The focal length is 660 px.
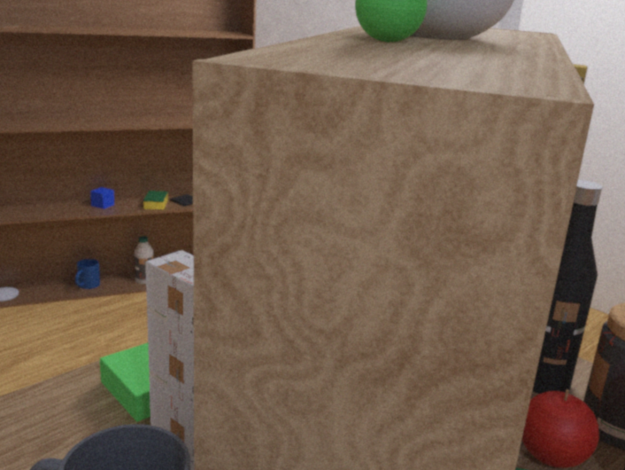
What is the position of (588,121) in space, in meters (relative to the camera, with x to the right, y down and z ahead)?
(0.122, -0.051, 0.295)

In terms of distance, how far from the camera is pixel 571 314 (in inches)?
26.97

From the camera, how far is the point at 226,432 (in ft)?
1.353

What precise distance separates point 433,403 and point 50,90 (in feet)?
6.408

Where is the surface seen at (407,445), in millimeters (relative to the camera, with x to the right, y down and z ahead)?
(54, 119, 376)

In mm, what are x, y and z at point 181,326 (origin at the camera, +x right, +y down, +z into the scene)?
(-103, 72, 525)

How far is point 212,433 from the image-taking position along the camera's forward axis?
0.416 metres

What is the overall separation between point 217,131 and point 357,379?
0.155 m

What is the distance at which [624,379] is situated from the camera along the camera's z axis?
61.7 cm

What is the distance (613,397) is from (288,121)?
47.0 cm

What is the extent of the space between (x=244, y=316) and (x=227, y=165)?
88 millimetres

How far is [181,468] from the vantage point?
1.587 feet

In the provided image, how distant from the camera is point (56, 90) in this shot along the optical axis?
6.679 feet

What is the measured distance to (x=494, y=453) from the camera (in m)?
0.360

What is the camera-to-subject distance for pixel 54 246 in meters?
2.208

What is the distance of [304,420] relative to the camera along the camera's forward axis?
391 mm

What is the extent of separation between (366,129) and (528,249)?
9.7cm
